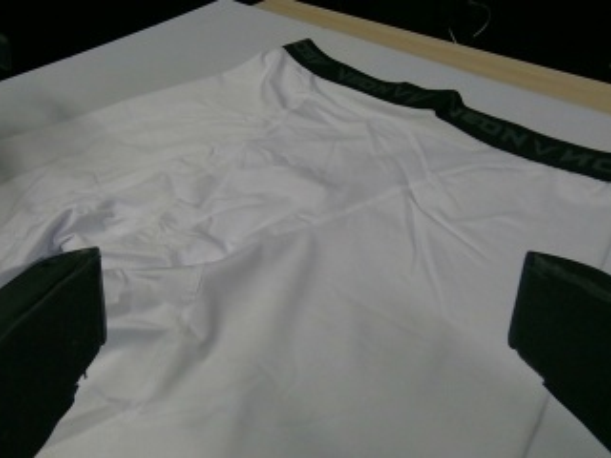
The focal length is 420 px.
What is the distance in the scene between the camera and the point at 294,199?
288mm

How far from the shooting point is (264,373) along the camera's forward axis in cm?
20.3

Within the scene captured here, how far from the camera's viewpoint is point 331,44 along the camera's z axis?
0.476 meters

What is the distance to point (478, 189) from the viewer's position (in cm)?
28.8

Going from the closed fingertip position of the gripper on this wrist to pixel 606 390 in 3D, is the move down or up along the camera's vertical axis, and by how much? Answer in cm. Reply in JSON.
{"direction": "down", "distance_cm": 2.0}

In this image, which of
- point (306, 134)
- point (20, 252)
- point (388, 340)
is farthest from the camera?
point (306, 134)

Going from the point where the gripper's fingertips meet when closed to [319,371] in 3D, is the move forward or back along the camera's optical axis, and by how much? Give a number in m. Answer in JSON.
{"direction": "forward", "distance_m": 0.090}

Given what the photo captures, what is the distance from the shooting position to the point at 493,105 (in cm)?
36.9

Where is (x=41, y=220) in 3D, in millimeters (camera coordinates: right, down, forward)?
(-192, -6, 283)

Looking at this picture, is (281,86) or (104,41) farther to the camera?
(104,41)

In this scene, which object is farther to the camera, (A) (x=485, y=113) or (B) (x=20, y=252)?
(A) (x=485, y=113)

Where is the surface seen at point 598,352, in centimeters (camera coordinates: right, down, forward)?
(4.9, 2.1, 7.5)

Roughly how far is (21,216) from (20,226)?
0.011 meters

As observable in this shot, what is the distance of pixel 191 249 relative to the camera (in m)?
0.258

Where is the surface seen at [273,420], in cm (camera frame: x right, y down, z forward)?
(-1.5, 8.7, 18.7)

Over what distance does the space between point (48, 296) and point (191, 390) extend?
0.502ft

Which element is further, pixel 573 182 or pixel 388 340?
pixel 573 182

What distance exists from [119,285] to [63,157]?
169 mm

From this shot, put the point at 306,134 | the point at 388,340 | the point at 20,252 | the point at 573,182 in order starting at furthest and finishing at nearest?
1. the point at 306,134
2. the point at 573,182
3. the point at 20,252
4. the point at 388,340

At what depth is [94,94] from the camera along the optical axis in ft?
1.384

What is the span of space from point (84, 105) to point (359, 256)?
335mm

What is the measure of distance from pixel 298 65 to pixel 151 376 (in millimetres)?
341

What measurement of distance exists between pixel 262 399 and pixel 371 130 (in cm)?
23.0

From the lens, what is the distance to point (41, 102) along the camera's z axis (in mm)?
417

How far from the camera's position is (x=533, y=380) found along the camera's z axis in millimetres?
198

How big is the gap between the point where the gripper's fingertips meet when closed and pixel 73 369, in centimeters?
6.1

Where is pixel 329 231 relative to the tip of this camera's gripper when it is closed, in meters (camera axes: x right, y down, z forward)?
(0.017, -0.005, 0.153)
